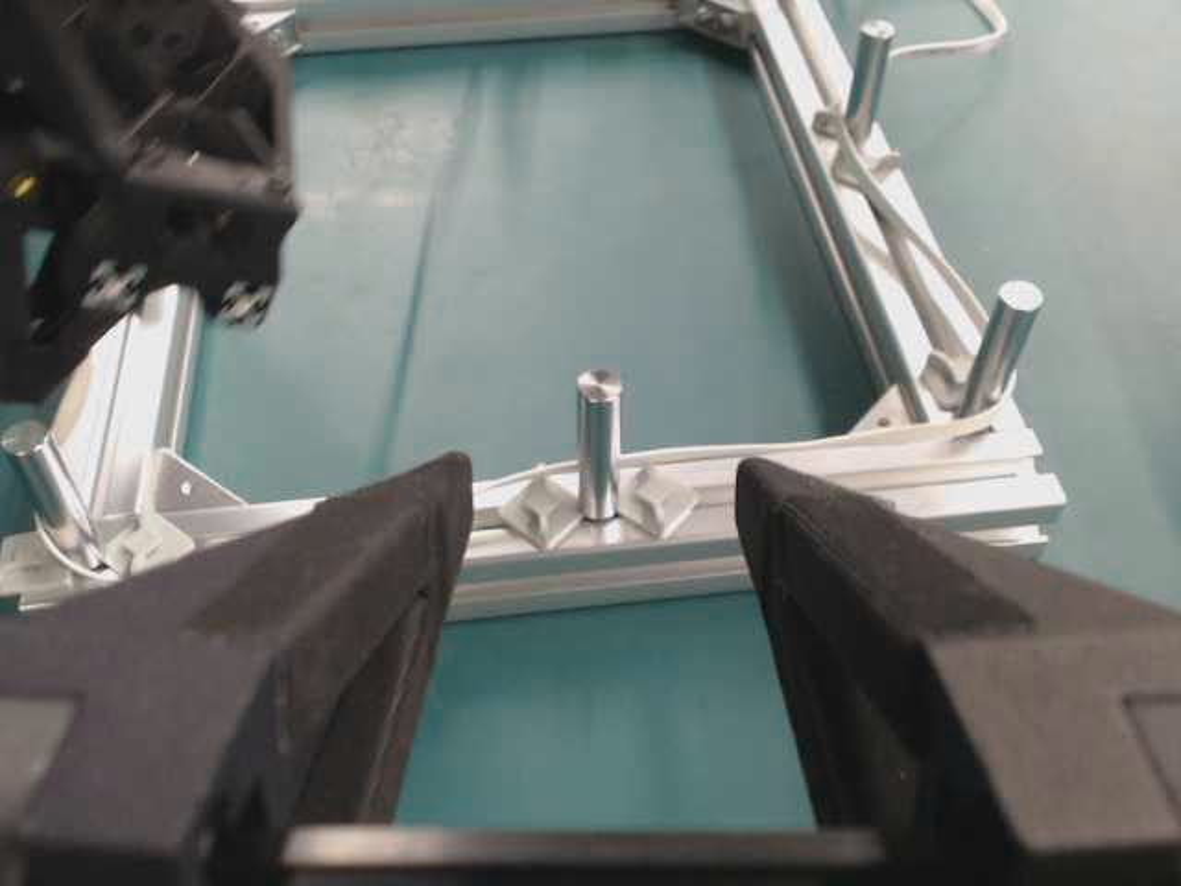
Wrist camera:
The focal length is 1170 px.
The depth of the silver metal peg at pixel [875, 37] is 42 cm.
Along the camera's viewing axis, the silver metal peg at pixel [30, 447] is 29 cm out.
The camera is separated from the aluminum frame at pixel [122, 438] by 37 cm.
